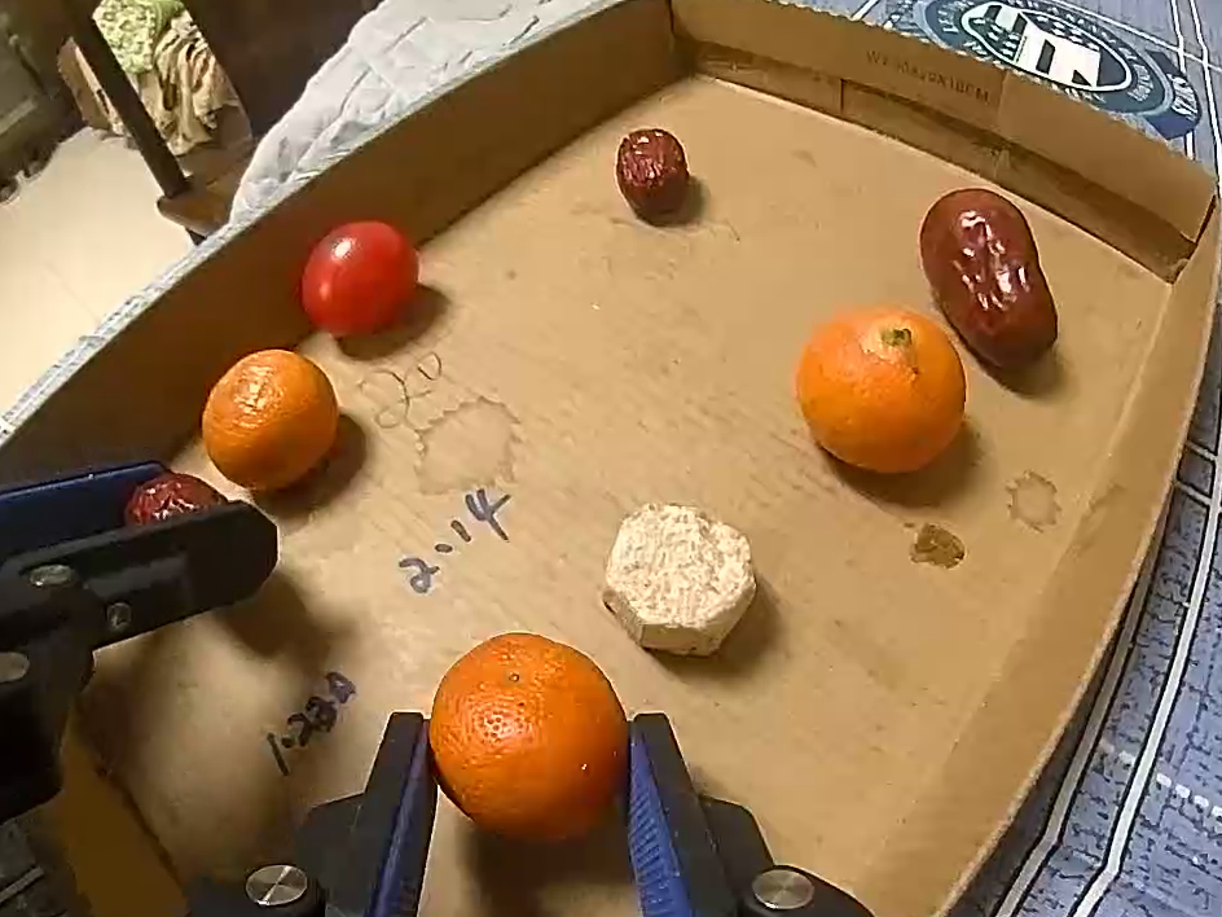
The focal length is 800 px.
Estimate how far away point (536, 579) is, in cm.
15.7
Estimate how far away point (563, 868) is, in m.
0.13
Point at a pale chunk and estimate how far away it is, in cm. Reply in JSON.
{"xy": [678, 580], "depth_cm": 13.3}
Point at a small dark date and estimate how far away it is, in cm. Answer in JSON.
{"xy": [980, 259], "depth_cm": 15.3}
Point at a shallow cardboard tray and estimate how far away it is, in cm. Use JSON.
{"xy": [585, 364], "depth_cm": 18.5}
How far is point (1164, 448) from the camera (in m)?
0.11
